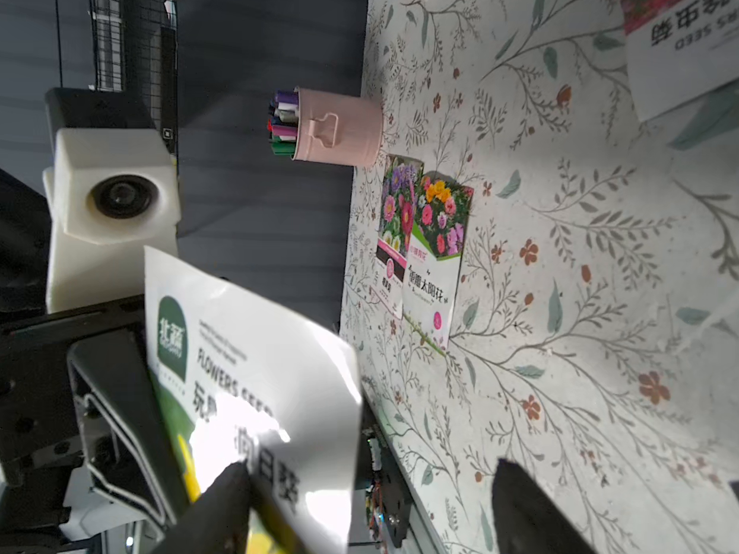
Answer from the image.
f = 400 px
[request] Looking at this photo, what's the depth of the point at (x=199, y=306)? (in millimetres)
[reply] 105 mm.
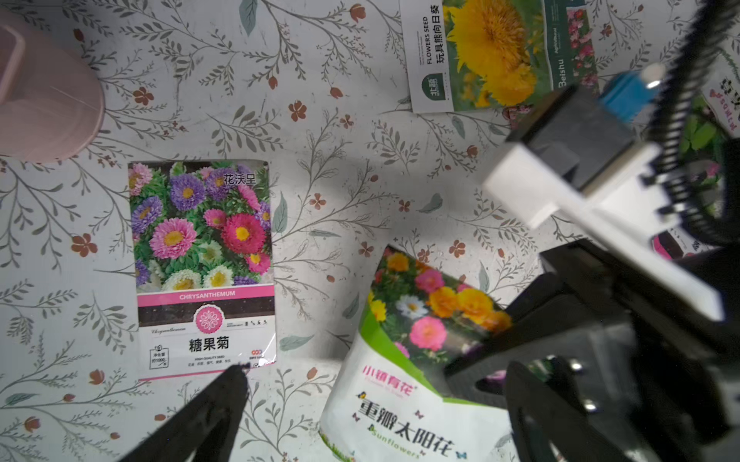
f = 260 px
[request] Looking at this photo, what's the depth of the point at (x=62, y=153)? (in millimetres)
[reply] 205 mm.
